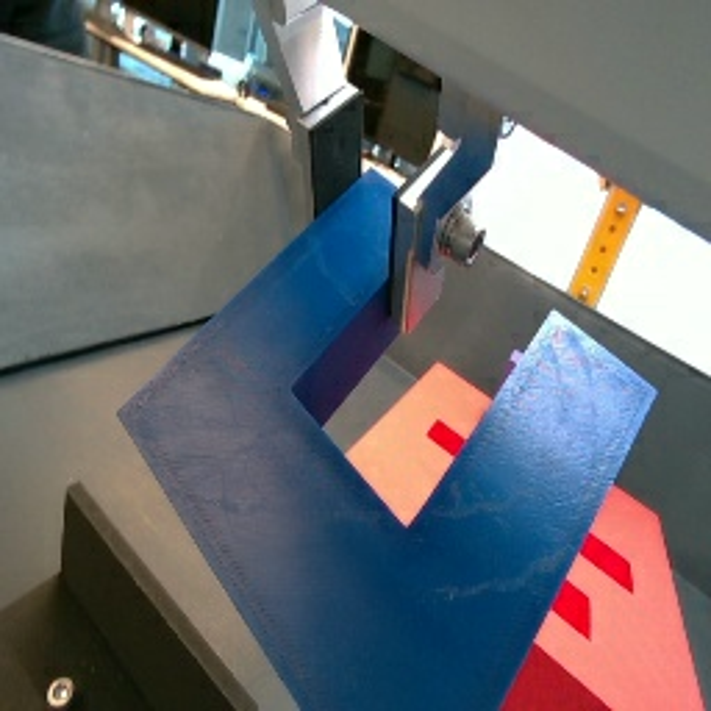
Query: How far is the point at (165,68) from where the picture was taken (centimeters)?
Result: Its depth is about 281.6 cm.
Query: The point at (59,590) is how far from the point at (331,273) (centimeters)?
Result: roughly 18.0 cm
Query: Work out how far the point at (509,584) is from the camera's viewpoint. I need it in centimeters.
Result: I'd estimate 13.1 cm.
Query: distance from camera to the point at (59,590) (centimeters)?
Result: Close to 21.4 cm.
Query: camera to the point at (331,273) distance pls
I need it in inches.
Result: The depth is 7.4 in.
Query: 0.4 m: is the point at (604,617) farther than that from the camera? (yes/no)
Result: No.
